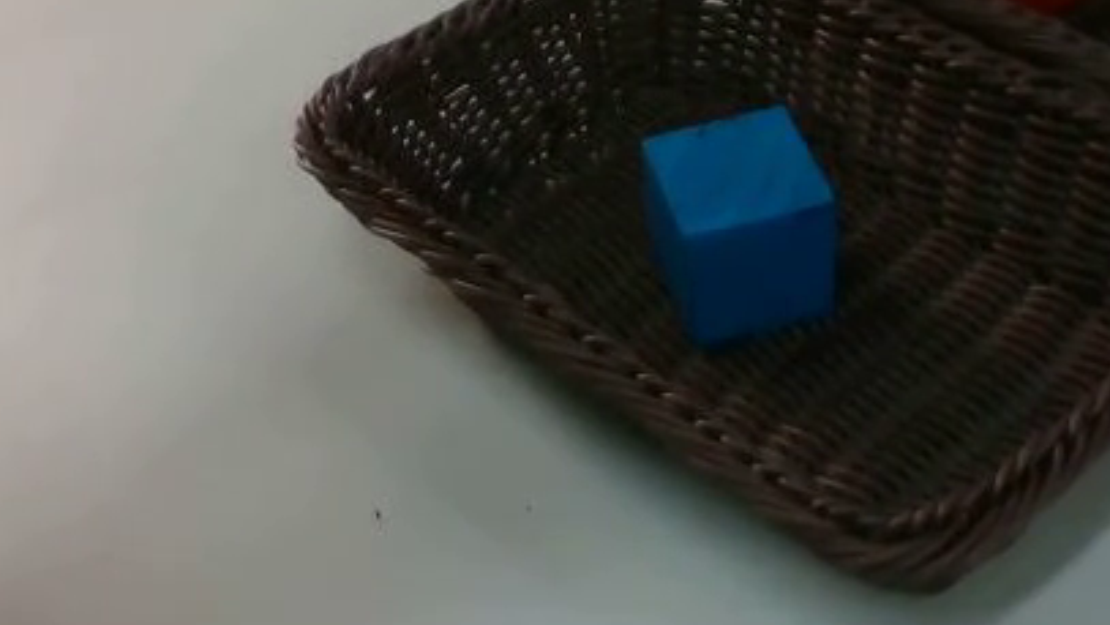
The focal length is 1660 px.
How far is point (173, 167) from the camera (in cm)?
64.6
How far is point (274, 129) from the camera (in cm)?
65.7
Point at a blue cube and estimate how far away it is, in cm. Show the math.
Pixel: (737, 219)
Edge pixels: (718, 121), (770, 330)
Span in the image = √((770 - 718)² + (330 - 121)²) = 215 px
True span ≈ 6.9 cm
Distance = focal length · true span / span in the image = 1660 · 6.9 / 215 = 53.3 cm
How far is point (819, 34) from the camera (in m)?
0.59
